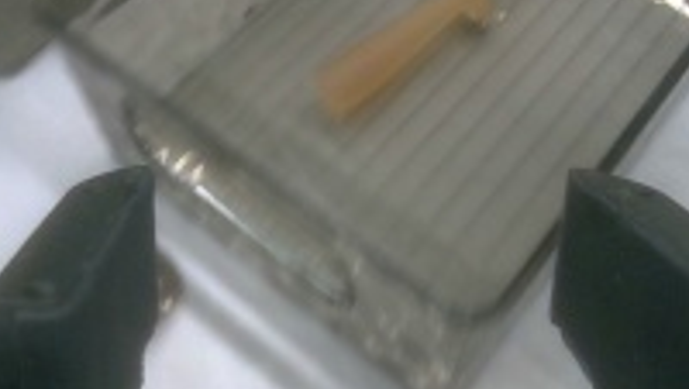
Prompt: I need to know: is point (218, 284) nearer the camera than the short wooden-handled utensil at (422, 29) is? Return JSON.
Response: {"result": true}

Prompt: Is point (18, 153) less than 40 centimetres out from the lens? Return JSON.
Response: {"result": true}

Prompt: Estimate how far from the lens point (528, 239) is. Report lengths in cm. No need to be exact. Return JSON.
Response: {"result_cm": 25}

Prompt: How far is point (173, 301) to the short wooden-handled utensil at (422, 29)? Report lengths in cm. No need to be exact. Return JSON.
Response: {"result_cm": 14}

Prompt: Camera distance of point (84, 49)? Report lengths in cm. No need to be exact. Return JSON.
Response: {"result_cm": 19}

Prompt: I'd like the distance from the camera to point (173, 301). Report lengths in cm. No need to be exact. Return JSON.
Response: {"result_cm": 24}

